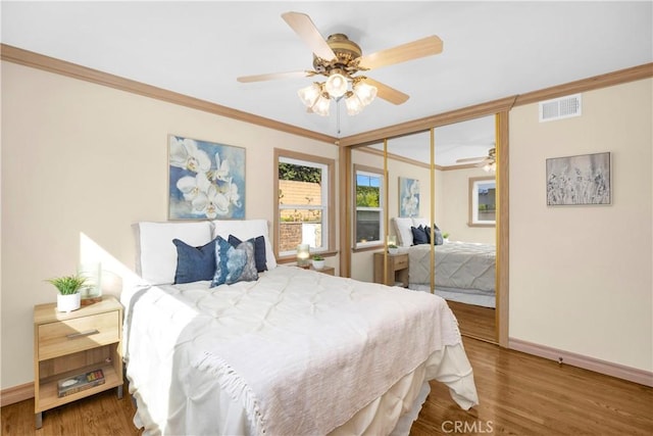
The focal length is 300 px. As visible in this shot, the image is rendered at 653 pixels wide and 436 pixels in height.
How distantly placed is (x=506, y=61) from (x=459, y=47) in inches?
19.2

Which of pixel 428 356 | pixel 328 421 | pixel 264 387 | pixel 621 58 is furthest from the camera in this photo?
pixel 621 58

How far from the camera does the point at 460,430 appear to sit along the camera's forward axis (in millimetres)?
1802

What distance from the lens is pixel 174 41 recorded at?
6.54 feet

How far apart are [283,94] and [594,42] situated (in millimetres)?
2366

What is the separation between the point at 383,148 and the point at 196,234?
2.65 meters

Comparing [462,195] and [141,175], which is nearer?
[141,175]

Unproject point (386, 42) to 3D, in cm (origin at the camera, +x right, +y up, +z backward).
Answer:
(39, 116, -199)

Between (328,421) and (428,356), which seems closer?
(328,421)

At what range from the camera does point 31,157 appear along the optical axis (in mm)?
2131

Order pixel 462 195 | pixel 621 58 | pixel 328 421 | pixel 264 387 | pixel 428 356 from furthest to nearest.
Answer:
pixel 462 195
pixel 621 58
pixel 428 356
pixel 328 421
pixel 264 387

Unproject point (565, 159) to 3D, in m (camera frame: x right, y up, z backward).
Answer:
(2.13, 0.52, -2.68)

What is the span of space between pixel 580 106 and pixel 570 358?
7.24ft

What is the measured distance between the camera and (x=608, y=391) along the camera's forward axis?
2232mm

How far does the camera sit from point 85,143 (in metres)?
2.35

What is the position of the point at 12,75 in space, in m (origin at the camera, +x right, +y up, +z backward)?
(-2.16, 0.98, -2.08)

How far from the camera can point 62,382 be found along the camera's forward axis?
2027 millimetres

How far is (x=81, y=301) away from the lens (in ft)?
6.91

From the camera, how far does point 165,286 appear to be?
2.30 metres

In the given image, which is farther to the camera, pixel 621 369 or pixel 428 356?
pixel 621 369

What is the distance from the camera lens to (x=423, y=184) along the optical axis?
11.9 ft

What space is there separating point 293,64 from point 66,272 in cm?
231

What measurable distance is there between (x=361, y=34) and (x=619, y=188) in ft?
7.96
